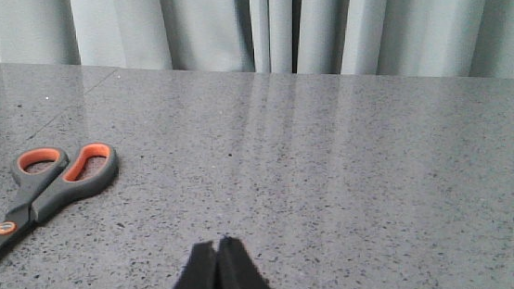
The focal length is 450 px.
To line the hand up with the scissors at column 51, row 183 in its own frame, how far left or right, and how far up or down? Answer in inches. left: 4.4 in, down: 2.3 in
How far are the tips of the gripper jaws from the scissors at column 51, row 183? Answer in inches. 8.9 in
